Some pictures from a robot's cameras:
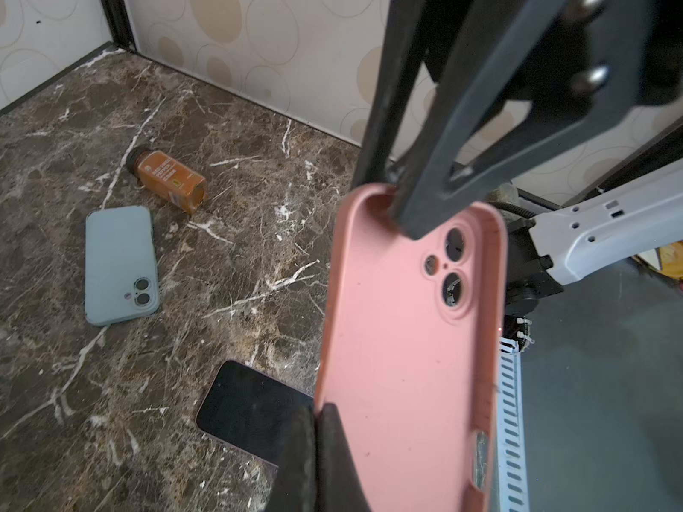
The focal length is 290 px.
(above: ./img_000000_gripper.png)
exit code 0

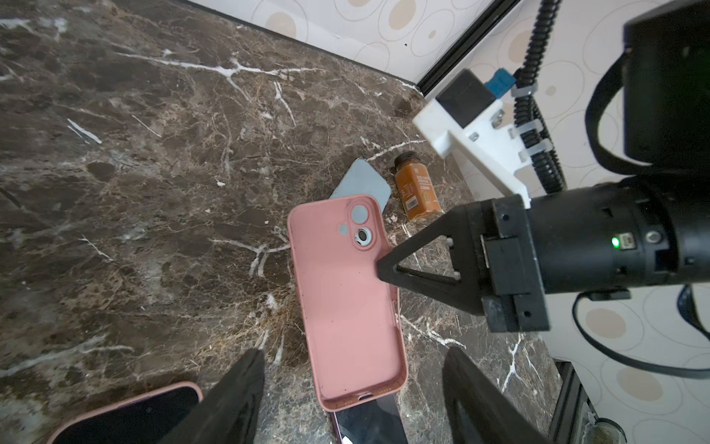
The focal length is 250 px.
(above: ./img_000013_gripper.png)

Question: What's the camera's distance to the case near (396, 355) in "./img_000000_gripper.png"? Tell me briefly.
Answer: Roughly 10.5 cm.

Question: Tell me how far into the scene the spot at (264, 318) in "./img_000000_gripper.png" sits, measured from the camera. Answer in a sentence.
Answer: Its depth is about 36.0 cm.

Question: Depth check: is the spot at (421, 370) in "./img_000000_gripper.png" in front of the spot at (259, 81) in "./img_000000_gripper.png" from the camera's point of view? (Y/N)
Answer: Y

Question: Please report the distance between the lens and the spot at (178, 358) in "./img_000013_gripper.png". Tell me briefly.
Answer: Around 18.4 cm.

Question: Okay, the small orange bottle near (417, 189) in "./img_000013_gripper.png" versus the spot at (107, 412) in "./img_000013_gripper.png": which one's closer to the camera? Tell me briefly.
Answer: Should be the spot at (107, 412) in "./img_000013_gripper.png".

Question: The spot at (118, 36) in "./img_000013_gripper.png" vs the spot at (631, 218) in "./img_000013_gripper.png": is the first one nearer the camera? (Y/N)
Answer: N

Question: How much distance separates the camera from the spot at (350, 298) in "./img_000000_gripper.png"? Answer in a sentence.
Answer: The spot at (350, 298) in "./img_000000_gripper.png" sits about 9.5 cm away.

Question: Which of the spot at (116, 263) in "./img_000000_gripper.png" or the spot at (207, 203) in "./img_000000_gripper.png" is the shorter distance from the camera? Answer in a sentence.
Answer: The spot at (116, 263) in "./img_000000_gripper.png" is the nearer one.

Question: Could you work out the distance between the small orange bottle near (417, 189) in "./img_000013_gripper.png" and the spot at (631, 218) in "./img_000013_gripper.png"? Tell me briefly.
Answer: Somewhere around 27.3 cm.

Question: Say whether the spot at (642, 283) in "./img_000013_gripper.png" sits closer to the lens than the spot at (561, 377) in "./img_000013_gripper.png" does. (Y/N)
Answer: Y

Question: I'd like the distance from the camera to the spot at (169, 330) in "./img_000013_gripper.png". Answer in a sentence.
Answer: The camera is 18.7 cm from the spot at (169, 330) in "./img_000013_gripper.png".

